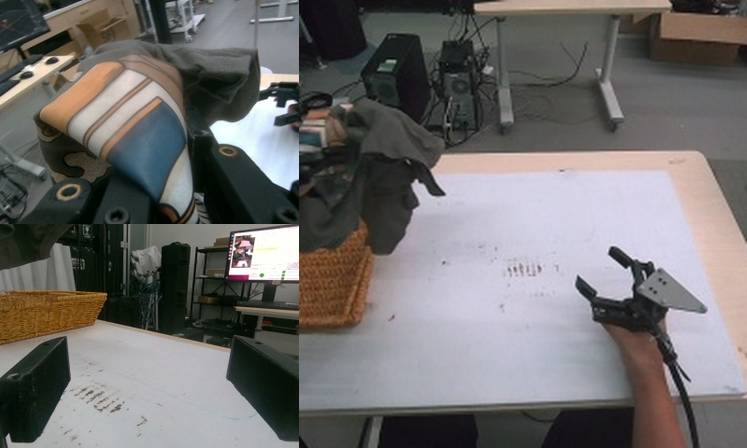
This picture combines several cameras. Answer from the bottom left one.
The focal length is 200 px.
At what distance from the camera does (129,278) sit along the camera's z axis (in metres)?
2.657

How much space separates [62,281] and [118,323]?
67.8cm

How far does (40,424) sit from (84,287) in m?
2.197

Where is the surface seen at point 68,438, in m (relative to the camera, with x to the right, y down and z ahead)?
(-0.070, 0.089, 0.170)

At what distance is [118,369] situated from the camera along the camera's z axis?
0.999ft

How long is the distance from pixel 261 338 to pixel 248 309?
0.491 metres

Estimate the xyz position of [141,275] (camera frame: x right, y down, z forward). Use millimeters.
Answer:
(-108, -785, 2641)

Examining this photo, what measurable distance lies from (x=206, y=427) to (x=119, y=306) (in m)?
1.917

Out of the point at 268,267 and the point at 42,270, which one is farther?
the point at 42,270

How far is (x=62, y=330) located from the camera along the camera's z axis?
1.606 feet

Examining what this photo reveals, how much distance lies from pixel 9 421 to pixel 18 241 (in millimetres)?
371

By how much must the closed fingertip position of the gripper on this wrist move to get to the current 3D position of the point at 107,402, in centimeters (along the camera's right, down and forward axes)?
(-4.5, 6.8, 11.1)

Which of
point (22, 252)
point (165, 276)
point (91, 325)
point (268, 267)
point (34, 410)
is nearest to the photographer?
point (34, 410)

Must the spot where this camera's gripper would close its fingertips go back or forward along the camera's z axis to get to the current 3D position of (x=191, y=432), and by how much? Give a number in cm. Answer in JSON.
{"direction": "forward", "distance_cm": 7.7}

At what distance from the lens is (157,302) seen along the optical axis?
2.528m

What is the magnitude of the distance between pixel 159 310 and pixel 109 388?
237.9 cm

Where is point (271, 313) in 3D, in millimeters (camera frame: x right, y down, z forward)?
(684, -130, 1207)

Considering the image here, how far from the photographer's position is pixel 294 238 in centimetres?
131.8

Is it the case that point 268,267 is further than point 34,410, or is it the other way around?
point 268,267

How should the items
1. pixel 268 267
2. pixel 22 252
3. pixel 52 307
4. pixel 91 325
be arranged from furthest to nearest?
pixel 268 267 > pixel 91 325 > pixel 52 307 > pixel 22 252

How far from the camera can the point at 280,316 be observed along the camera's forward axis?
3.884 ft

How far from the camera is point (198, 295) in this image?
3218 mm

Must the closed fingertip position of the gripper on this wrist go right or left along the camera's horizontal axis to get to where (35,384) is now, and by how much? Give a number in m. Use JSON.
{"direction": "left", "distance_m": 0.036}

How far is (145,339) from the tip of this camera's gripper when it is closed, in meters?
0.350

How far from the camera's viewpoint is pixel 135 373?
0.973ft

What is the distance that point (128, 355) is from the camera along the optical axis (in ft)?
1.188

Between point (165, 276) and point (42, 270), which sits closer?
point (42, 270)
